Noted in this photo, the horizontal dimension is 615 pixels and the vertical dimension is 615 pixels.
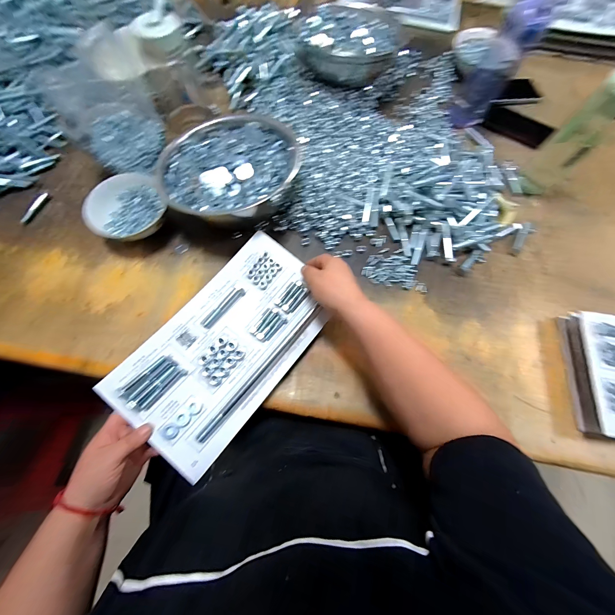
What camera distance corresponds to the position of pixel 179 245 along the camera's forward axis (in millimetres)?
507

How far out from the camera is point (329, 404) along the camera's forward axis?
417 millimetres

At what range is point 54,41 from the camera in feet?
2.063

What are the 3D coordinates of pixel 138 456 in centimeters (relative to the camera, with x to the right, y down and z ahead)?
(-22.9, 20.2, 36.1)

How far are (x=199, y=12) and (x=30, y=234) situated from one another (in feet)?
2.310

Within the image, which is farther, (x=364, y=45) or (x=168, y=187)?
(x=364, y=45)

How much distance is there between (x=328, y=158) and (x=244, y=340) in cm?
39.7

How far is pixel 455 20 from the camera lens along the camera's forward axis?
30.89 inches

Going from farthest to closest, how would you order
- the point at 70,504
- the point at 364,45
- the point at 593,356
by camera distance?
the point at 364,45 → the point at 593,356 → the point at 70,504

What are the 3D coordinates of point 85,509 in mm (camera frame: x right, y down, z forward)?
(-254, 231, 304)

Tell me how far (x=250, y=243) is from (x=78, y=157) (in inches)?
18.46

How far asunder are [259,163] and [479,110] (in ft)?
1.691

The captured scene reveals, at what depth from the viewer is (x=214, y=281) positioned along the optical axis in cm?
44.0

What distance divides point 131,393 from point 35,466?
3.340 feet

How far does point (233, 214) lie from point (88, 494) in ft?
1.357

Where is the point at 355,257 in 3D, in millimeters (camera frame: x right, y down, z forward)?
(90, -95, 503)

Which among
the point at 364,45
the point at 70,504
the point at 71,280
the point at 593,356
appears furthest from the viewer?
the point at 364,45

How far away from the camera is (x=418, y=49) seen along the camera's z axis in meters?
0.698

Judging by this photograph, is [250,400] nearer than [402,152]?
Yes

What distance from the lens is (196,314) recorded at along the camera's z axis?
1.384ft

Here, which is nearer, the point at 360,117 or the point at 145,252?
the point at 145,252

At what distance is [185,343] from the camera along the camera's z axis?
0.404m

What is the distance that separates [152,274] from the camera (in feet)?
1.567
